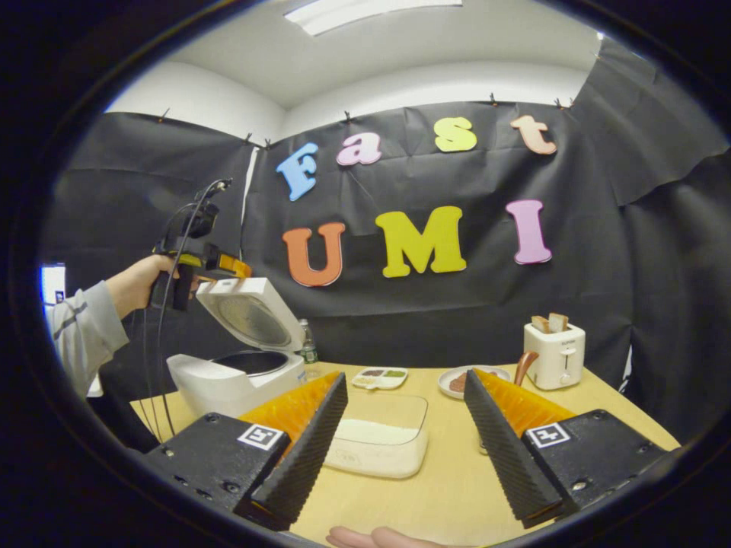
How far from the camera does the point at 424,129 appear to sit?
986 millimetres

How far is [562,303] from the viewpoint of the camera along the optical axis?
0.747 metres

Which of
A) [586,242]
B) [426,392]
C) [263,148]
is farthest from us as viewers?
[263,148]

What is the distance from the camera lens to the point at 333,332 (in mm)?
1068

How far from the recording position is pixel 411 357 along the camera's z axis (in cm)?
97.8

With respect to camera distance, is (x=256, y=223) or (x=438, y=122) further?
(x=256, y=223)

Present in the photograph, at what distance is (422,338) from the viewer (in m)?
0.966

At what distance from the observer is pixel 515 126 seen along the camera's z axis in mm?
814

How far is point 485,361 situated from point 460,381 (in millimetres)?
371

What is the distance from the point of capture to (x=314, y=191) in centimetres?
114.3

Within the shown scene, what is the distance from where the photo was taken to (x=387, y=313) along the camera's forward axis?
1017 millimetres

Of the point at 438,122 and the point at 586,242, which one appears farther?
the point at 438,122

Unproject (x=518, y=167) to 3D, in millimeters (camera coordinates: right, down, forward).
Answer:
(637, -534, 818)

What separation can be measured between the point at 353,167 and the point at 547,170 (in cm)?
90.4

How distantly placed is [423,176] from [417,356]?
0.886 meters

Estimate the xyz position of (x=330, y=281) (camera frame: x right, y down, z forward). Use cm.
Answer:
(-15.7, 3.9, 107.8)

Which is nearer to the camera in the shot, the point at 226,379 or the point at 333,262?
the point at 226,379

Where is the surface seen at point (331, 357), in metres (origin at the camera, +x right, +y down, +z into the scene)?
(-0.164, 0.428, 1.059)

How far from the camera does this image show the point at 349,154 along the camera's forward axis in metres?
1.104

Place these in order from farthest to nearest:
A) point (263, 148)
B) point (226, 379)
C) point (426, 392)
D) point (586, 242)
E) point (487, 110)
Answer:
1. point (263, 148)
2. point (487, 110)
3. point (586, 242)
4. point (426, 392)
5. point (226, 379)

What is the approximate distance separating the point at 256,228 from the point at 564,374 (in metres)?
1.433

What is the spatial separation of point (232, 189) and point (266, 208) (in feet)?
0.785

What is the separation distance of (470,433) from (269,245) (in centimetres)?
121.8
